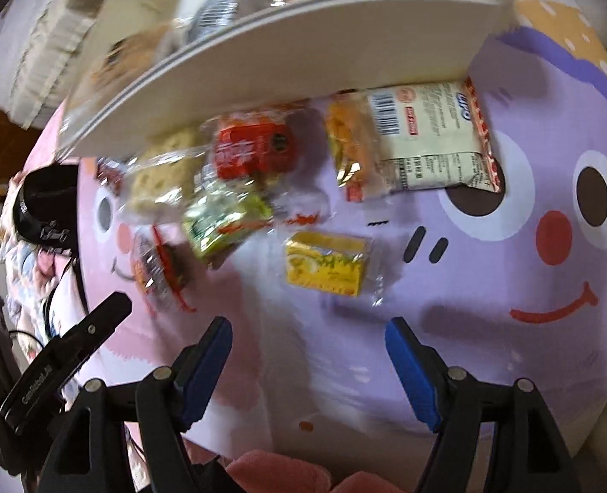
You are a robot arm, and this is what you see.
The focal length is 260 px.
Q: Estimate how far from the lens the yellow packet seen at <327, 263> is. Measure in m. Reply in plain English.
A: Looking through the camera, the yellow packet seen at <327, 263> is about 0.132 metres away.
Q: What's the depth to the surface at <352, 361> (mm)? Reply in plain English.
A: The surface at <352, 361> lies at roughly 155 millimetres from the camera.
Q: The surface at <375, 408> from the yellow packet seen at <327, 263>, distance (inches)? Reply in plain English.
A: Taking depth into account, the surface at <375, 408> and the yellow packet seen at <327, 263> are 4.4 inches apart.
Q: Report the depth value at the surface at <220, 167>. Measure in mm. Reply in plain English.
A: The surface at <220, 167> sits 134 millimetres from the camera.
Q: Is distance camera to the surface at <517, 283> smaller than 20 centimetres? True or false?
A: True.
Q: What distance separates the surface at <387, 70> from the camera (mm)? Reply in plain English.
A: The distance from the camera to the surface at <387, 70> is 105 millimetres.
